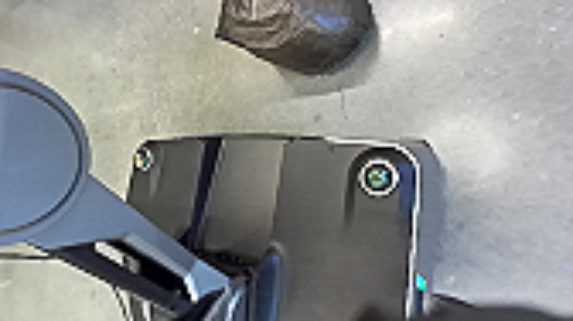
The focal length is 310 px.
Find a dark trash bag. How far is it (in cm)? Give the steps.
Position in the image: (301, 32)
Opposite edges: (216, 37), (366, 37)
Size in the image = 366 - 216 = 150 px
Real size ≈ 34.9 cm
Distance from the camera = focal length * real size / size in the image = 310 * 34.9 / 150 = 72.1 cm
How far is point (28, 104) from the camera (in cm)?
24.4
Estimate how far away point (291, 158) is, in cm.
54.2
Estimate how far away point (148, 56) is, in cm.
117.6
